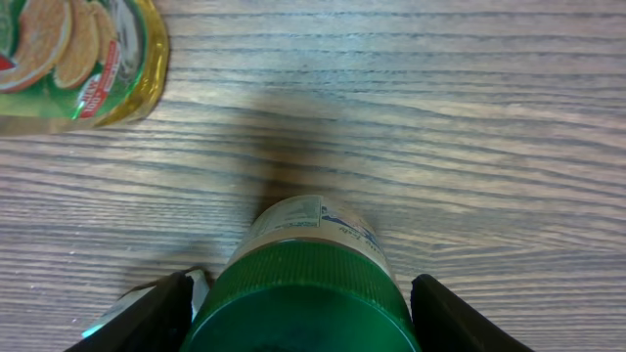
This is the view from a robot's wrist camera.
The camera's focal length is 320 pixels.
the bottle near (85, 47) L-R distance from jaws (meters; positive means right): -0.06
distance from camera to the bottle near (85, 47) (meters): 0.09
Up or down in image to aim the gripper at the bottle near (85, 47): up
